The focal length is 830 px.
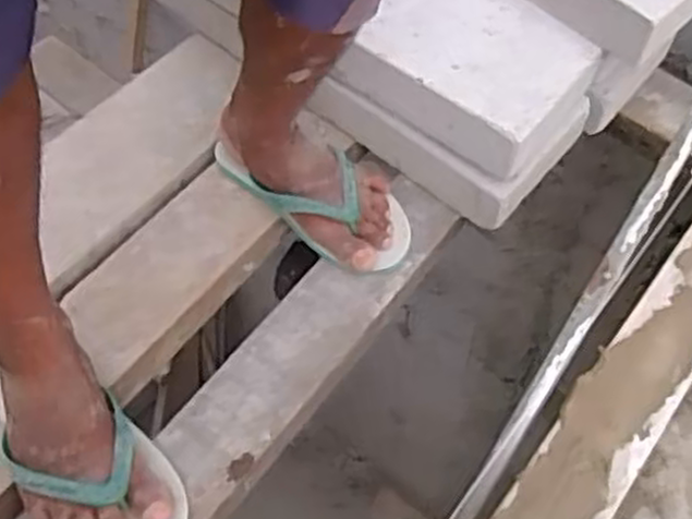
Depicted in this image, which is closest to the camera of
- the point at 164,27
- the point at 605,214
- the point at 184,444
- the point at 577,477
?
the point at 577,477

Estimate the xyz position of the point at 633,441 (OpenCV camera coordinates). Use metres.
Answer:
(0.239, 0.149, 0.688)

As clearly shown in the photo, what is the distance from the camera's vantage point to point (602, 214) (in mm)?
1651

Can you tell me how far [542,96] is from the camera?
0.850 metres

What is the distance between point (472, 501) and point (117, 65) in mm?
2208

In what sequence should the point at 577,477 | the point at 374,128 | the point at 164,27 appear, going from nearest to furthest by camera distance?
the point at 577,477, the point at 374,128, the point at 164,27

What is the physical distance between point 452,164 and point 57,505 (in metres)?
0.503

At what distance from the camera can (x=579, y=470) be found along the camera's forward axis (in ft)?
2.197

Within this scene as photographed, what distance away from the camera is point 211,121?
1.013 m

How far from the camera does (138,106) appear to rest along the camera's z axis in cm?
106.0

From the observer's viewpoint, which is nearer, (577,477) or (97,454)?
(577,477)

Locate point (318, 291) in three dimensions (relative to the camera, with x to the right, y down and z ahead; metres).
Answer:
(-0.028, 0.033, 0.919)

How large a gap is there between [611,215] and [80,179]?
3.484 feet

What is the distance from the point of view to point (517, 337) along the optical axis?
2.171 m

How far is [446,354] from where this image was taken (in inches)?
102.75

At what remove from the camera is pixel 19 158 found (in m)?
0.651

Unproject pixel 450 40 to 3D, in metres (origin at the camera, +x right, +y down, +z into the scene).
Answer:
(0.116, -0.242, 0.889)

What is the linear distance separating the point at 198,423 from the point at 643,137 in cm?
68.0

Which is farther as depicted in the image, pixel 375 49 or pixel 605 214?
pixel 605 214

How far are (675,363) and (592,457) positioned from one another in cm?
12.3

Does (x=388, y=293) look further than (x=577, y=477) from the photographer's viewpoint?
Yes

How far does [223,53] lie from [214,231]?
25.9cm

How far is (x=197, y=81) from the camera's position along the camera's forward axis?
3.433 feet
